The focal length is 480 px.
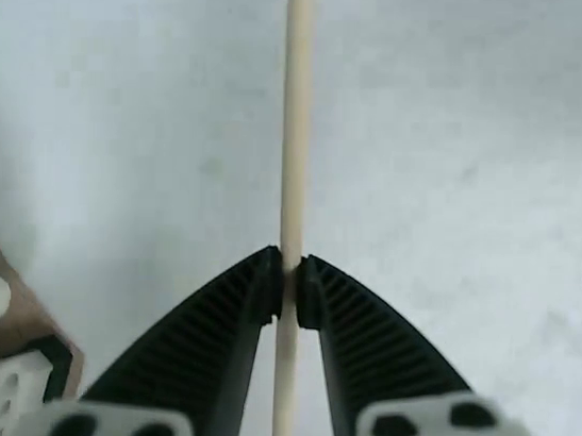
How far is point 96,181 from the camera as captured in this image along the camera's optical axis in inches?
8.17

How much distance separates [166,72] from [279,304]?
0.119 meters

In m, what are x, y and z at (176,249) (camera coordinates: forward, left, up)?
(0.204, 0.048, -0.013)

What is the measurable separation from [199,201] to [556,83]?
0.156 meters

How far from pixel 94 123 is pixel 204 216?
6.1 cm

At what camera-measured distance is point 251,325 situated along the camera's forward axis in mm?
114

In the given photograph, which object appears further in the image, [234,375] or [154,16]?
[154,16]

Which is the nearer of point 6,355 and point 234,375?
point 234,375

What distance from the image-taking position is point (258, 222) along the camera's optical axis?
20.0cm

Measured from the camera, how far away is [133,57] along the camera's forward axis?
0.677ft

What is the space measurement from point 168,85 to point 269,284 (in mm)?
115

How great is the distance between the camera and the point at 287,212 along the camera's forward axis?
13.7 centimetres

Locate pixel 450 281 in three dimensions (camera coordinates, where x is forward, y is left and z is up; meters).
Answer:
(0.193, -0.065, -0.026)

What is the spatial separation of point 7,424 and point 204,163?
0.128m

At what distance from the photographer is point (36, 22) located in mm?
210

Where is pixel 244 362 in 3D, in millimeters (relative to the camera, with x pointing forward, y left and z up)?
(109, 10, -32)

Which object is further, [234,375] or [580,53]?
[580,53]

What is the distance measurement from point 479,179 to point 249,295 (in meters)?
0.120

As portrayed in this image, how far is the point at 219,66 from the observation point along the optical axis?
0.202m

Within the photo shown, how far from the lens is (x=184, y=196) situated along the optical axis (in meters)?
0.204

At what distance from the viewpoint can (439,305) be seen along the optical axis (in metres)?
0.193
